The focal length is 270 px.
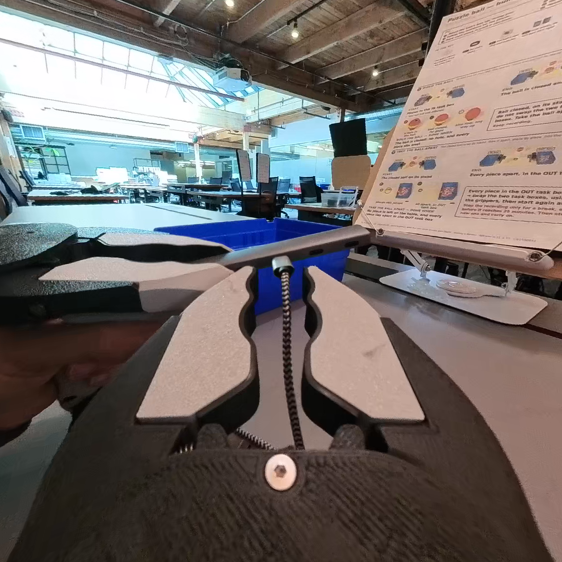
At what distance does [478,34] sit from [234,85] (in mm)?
5762

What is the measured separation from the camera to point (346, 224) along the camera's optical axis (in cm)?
213.2

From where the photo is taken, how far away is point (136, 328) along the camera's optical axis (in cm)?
13.6

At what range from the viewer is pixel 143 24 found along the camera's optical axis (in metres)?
4.252

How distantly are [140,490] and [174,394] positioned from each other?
0.074ft

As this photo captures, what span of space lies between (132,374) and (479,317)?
1.496 ft

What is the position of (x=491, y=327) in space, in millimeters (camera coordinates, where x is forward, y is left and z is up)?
(359, -283, -62)

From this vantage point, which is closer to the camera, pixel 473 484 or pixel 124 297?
pixel 473 484

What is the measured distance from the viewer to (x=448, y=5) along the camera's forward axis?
680 millimetres

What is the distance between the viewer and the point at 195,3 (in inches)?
163.88

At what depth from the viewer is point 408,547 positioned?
1.61 inches

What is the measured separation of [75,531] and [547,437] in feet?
0.952

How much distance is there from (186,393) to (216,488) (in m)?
0.026

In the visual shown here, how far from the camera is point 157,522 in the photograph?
0.043 metres

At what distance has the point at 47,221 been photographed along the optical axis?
0.900 metres

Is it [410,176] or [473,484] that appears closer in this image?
[473,484]

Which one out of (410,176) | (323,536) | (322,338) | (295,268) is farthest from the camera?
(410,176)

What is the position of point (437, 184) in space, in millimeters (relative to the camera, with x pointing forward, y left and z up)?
(406, -236, 145)

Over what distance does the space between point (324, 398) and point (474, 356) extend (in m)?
0.307

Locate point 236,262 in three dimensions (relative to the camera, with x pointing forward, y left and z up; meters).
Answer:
(0.150, 0.025, 0.010)

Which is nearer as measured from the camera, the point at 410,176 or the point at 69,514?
the point at 69,514

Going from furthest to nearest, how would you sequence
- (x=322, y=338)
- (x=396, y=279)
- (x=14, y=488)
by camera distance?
1. (x=396, y=279)
2. (x=14, y=488)
3. (x=322, y=338)

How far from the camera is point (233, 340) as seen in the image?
3.28 inches
